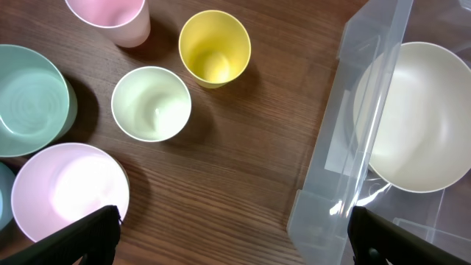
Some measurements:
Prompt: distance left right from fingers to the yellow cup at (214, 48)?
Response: 2.9 centimetres to the left, approximately.

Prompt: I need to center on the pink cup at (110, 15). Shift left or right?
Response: Pretty sure it's left.

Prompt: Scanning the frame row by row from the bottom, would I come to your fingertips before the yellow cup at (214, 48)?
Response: Yes.

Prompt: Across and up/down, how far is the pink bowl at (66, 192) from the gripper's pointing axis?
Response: In the gripper's frame, pointing the fingers straight at the pink bowl at (66, 192) calls for a shift of 21.6 centimetres to the left and 12.9 centimetres down.

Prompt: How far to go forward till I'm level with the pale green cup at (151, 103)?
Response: 23.0 centimetres in the pointing direction.

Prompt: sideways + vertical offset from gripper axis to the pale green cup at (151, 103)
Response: The gripper should go 11.2 centimetres to the left and 3.2 centimetres down.

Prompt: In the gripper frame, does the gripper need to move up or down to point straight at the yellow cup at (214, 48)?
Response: To aim directly at the yellow cup at (214, 48), the end effector must shift, in its own frame, up.

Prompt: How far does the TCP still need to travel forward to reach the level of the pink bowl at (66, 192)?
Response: Looks like 16.7 centimetres.

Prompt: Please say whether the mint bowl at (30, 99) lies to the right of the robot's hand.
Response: No.

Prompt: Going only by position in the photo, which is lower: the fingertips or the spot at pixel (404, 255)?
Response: In the photo, the spot at pixel (404, 255) appears lower than the fingertips.

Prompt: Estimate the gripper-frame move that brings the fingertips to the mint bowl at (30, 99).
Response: The hand-frame displacement from the fingertips to the mint bowl at (30, 99) is 25.8 centimetres to the left, 2.1 centimetres down and 21.4 centimetres forward.

